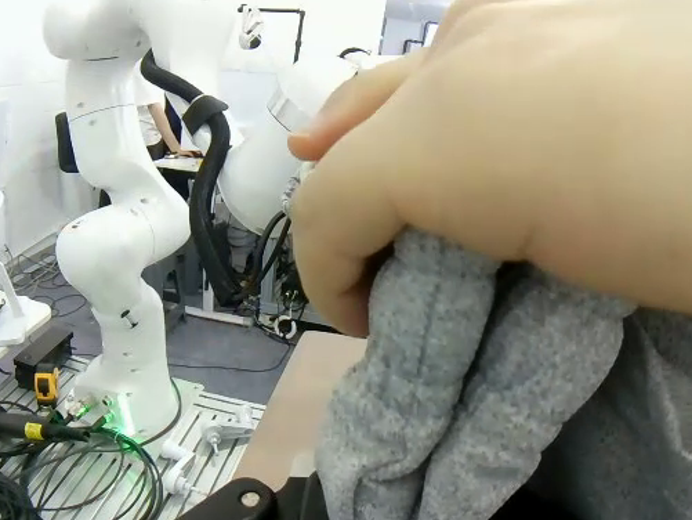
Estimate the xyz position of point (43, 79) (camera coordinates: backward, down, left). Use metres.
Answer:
(-2.672, -1.174, 1.961)

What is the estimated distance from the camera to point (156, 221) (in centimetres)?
72.1

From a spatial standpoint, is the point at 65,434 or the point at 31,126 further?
the point at 31,126

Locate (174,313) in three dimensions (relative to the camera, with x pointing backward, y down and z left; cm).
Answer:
(-257.1, 27.8, 92.2)

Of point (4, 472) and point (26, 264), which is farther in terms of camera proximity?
point (26, 264)

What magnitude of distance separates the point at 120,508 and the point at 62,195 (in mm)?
3143

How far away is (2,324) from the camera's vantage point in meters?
0.893

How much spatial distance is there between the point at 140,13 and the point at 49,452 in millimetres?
683

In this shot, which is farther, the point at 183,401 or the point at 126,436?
the point at 183,401

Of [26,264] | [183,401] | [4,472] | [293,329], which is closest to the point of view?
[4,472]

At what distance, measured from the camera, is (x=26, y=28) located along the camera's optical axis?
2395mm

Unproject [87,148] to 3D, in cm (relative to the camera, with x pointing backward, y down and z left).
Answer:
(-66.7, -16.8, 38.6)

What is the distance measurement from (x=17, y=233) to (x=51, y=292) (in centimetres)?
52.5

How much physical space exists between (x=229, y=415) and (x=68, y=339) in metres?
0.398

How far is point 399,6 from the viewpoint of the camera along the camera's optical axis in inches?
243.78

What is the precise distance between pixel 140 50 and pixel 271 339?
204.2 centimetres

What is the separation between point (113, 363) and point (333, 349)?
38.3 centimetres

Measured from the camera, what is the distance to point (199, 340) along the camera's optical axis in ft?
8.027

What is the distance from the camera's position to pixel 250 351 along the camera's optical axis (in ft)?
7.926

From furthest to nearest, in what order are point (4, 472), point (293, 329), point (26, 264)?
point (26, 264), point (293, 329), point (4, 472)

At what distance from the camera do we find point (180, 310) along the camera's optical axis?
259.8cm

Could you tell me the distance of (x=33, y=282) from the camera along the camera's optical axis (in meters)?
2.745

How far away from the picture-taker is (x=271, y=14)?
7.844ft
